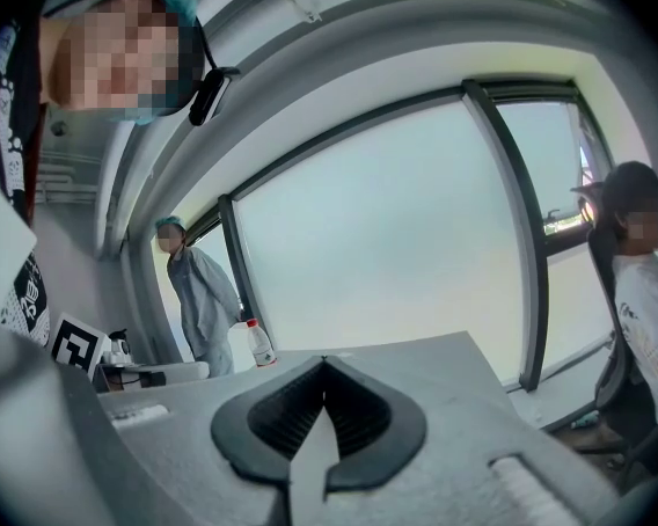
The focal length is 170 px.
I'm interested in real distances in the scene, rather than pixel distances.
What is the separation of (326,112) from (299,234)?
0.666 metres

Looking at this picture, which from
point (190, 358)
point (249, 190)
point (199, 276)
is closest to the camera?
point (199, 276)

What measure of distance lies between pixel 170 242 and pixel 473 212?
162.0cm

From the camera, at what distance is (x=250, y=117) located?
0.663 m

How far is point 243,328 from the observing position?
1.178m

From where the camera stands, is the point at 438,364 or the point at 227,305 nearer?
the point at 438,364

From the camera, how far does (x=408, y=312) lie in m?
0.857

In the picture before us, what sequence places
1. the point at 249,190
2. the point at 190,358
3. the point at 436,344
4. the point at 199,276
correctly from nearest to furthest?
the point at 436,344
the point at 199,276
the point at 249,190
the point at 190,358

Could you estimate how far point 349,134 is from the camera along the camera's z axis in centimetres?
85.2

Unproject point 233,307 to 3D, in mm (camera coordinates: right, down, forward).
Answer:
(-616, 285, 1024)

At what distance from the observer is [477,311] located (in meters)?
0.726

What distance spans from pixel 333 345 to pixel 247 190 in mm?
1182

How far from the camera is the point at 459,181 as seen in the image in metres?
0.708

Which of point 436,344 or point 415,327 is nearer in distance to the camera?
point 436,344

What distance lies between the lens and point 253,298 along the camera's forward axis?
1.151 metres

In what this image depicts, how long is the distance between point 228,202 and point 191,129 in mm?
542

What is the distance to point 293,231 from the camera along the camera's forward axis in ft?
3.450

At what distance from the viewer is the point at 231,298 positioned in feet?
3.314

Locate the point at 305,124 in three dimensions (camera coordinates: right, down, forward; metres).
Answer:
(-0.114, -0.688, 0.741)

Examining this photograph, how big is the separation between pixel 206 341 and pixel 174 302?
87.1 centimetres

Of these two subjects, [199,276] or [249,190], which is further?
[249,190]

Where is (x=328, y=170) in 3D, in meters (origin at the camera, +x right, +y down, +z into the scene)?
(-0.002, -0.525, 0.938)

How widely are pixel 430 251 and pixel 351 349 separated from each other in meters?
0.590
